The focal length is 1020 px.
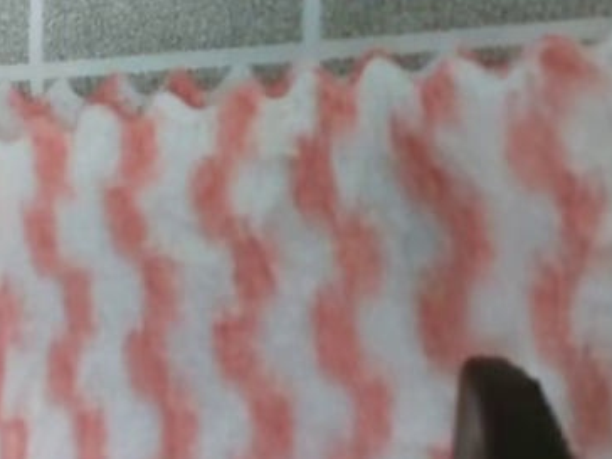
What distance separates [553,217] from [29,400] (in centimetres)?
8.7

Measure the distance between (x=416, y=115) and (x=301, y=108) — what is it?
0.055 feet

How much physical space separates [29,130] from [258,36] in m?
0.041

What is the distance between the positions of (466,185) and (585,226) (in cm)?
1.5

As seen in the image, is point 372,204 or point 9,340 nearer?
point 372,204

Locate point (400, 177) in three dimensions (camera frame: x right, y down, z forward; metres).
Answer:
(0.013, -0.007, 0.139)

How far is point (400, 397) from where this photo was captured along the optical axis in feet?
0.462

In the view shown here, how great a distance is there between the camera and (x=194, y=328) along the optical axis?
152 mm

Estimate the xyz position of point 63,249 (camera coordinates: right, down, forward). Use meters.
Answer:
(-0.038, 0.003, 0.159)

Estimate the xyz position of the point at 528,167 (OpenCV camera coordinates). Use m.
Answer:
(0.028, -0.008, 0.132)

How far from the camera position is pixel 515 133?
0.434ft

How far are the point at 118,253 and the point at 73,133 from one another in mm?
20

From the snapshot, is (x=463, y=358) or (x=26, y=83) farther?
(x=26, y=83)

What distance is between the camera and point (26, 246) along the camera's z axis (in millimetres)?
161

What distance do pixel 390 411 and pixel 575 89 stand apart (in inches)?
1.92

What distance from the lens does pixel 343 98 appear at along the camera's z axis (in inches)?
5.55

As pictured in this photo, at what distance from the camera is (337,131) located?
5.56 inches

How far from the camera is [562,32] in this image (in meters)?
0.132

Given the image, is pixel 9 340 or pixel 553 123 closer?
pixel 553 123

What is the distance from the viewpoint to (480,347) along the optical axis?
0.136 m

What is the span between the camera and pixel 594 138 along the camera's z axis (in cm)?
12.9
